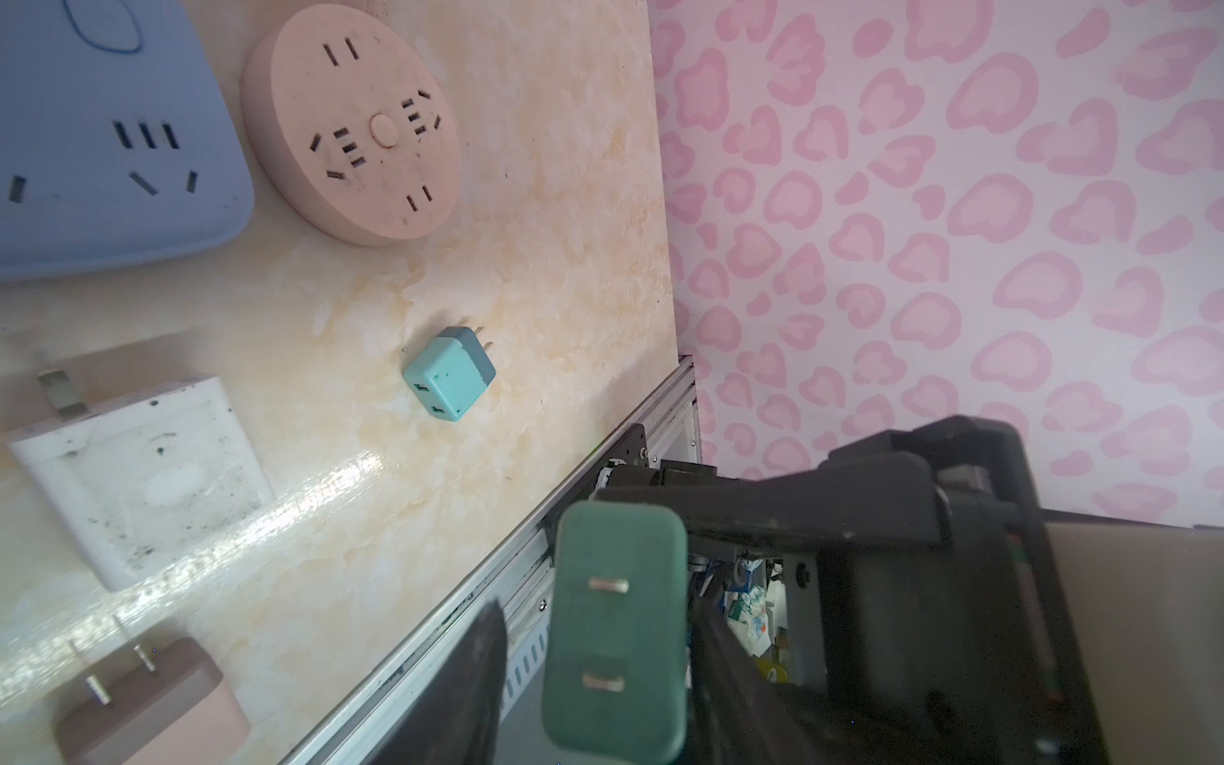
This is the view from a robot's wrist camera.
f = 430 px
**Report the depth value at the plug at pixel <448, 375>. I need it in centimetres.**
26.6 cm

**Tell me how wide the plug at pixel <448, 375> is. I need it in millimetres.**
51 mm

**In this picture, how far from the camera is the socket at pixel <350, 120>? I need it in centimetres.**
20.8 cm

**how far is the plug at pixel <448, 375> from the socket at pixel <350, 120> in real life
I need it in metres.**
0.132 m

